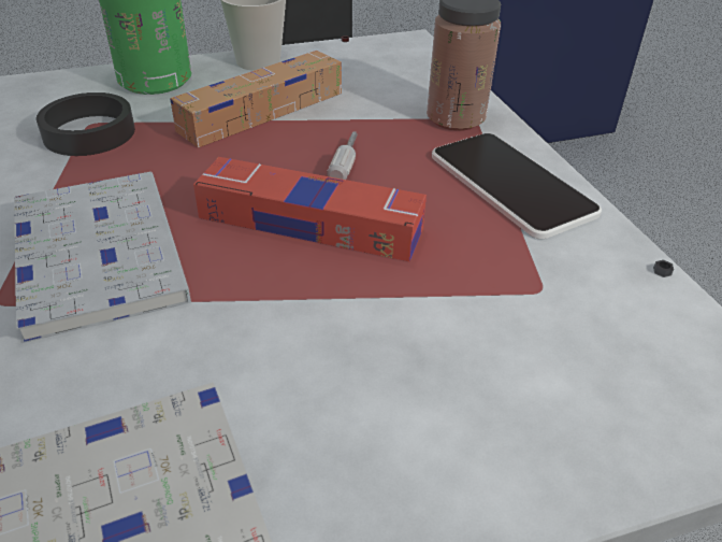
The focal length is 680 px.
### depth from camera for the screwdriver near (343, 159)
Roughly 62.4 cm.

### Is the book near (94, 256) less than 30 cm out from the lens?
No.

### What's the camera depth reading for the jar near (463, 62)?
Roughly 65.8 cm.

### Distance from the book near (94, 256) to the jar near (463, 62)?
Roughly 38.7 cm.

